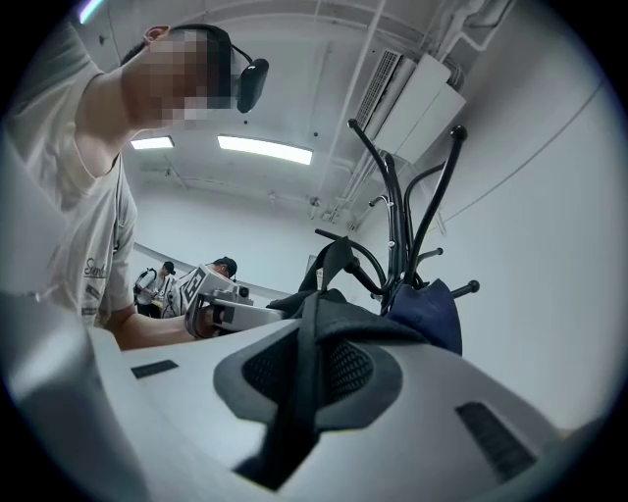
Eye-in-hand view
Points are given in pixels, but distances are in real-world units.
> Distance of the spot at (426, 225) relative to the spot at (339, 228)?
Going straight from the spot at (339, 228) to the spot at (426, 225) covers 9.0 feet.
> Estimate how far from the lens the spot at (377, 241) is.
Looking through the camera, the spot at (377, 241) is about 7.0 feet away.
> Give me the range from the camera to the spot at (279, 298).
The spot at (279, 298) has a depth from the camera of 7.6 feet.
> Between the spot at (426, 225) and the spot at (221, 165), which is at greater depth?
Depth comparison of the spot at (426, 225) and the spot at (221, 165): the farther is the spot at (221, 165).
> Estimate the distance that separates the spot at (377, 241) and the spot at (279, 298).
The estimated distance from the spot at (279, 298) to the spot at (377, 241) is 5.9 feet.
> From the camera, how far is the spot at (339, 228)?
The spot at (339, 228) is at a depth of 9.5 feet.
